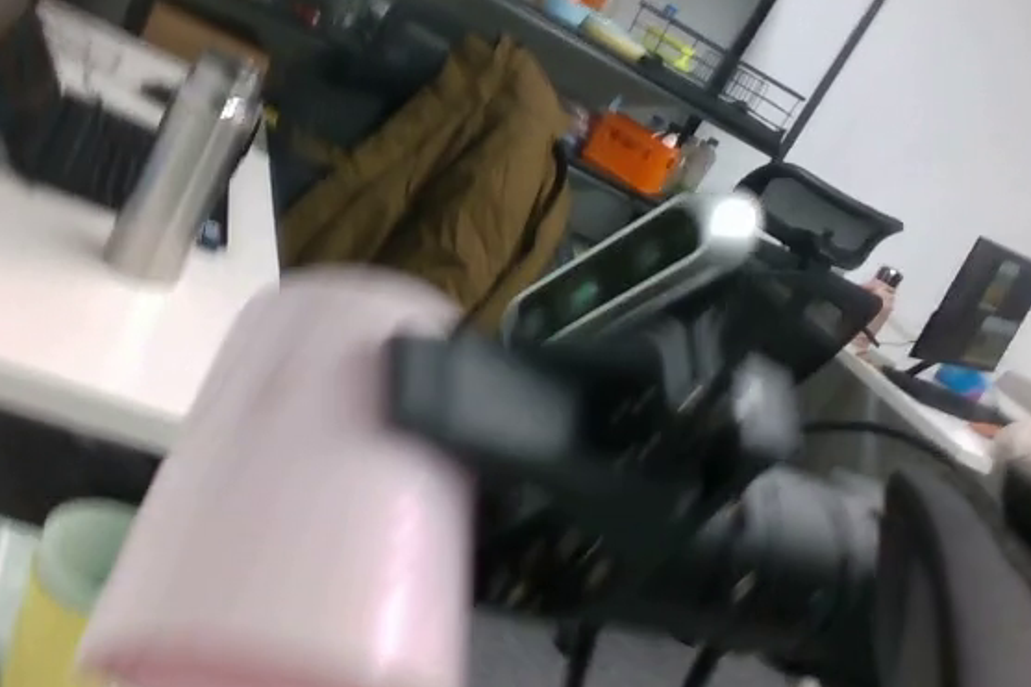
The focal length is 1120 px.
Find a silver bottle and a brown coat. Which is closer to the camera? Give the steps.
Silver bottle: at (180, 169), depth: about 113.0 cm
Brown coat: at (458, 178), depth: about 182.0 cm
Compare the depths: 113.0 < 182.0
Closer: silver bottle
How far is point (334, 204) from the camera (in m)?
1.808
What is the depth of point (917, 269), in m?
3.580
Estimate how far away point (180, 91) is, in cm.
111.8
